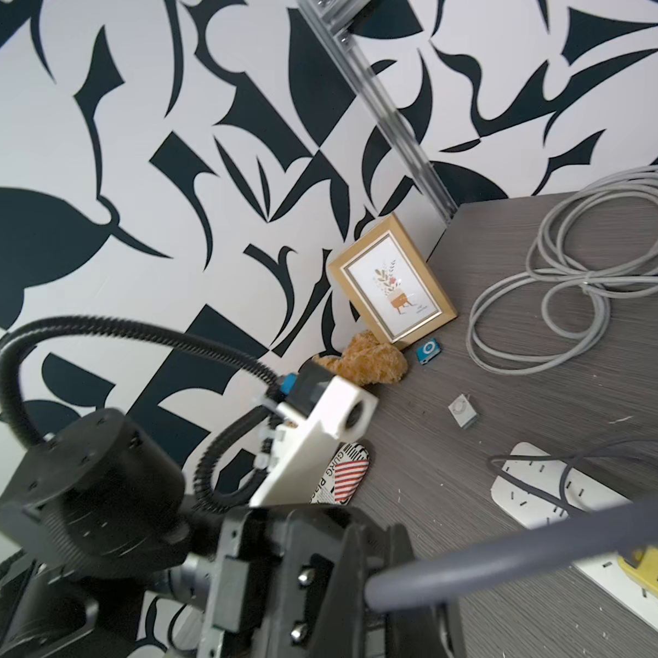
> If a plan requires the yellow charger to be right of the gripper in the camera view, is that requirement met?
yes
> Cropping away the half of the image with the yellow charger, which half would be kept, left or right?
left
